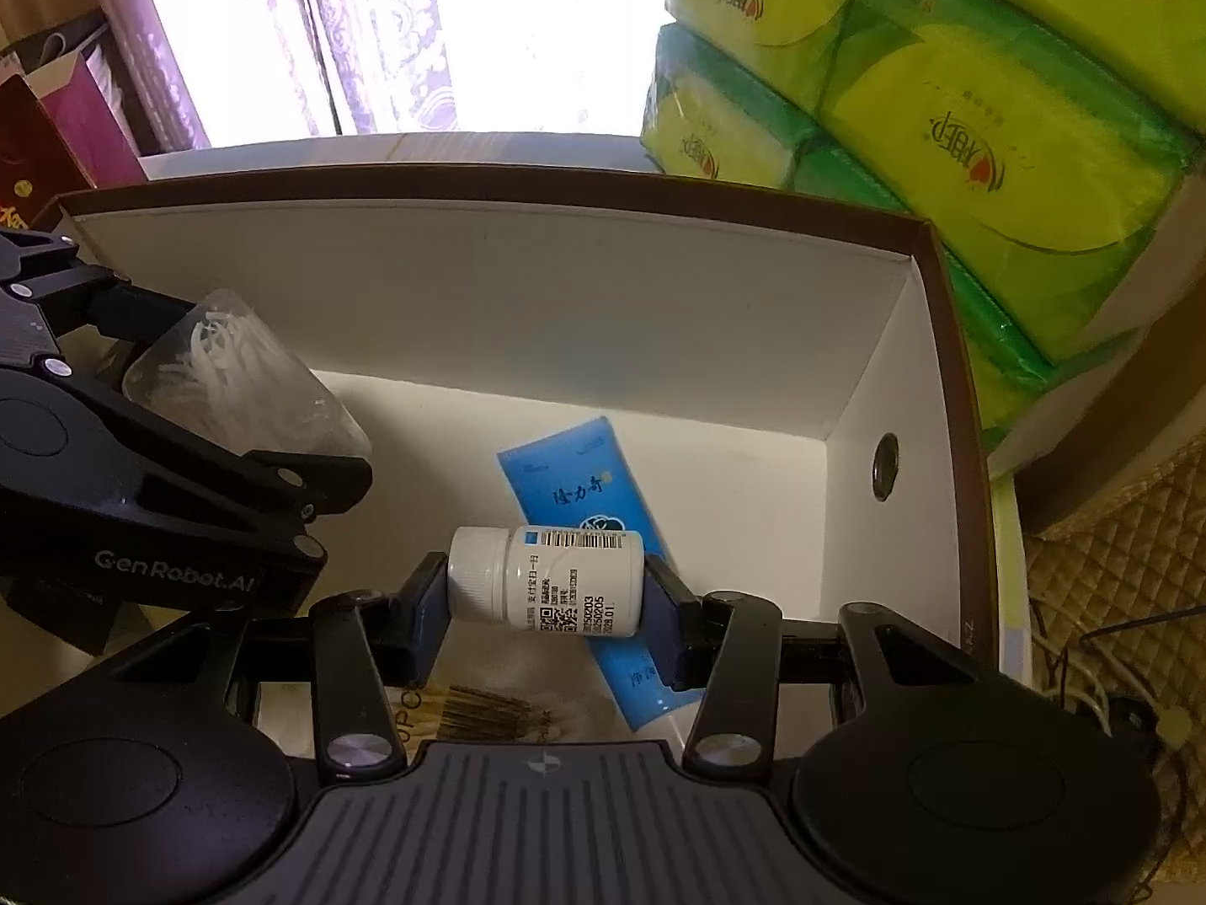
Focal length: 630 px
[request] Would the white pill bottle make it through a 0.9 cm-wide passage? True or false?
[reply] False.
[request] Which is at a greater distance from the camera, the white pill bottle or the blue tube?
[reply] The blue tube.
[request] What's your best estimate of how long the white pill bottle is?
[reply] Around 4.0 cm.
